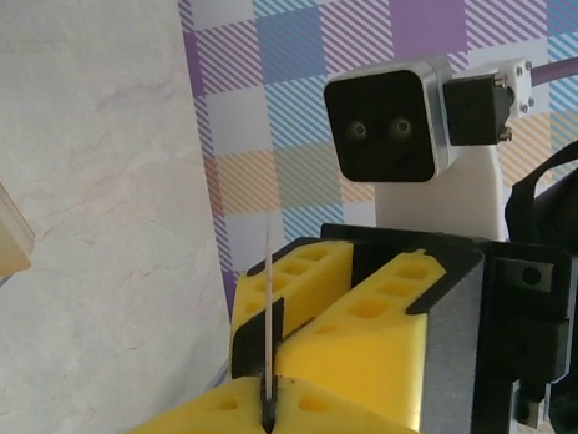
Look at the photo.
[request] Compute the depth of the point at [136, 232] in camera coordinates.
[1] 0.72 m
[2] 1.12 m
[3] 0.47 m
[reply] [3] 0.47 m
[request] Compute the depth of the point at [136, 420] in camera coordinates.
[1] 0.11 m
[2] 0.22 m
[3] 0.44 m
[reply] [3] 0.44 m
[request] Compute the depth of the point at [62, 236] in camera coordinates.
[1] 0.37 m
[2] 0.72 m
[reply] [1] 0.37 m
[request] Compute the depth of the point at [161, 318] in camera coordinates.
[1] 0.50 m
[2] 0.76 m
[reply] [1] 0.50 m
[request] Compute the depth of the point at [485, 218] in camera coordinates.
[1] 0.32 m
[2] 0.10 m
[3] 0.55 m
[4] 0.18 m
[reply] [4] 0.18 m
[request] Compute the depth of the point at [202, 26] in camera coordinates.
[1] 1.07 m
[2] 0.43 m
[3] 0.68 m
[4] 0.27 m
[reply] [3] 0.68 m
[request] If I'm looking through this camera, how far away is the point at [416, 4]?
[1] 0.31 m
[2] 0.62 m
[reply] [2] 0.62 m
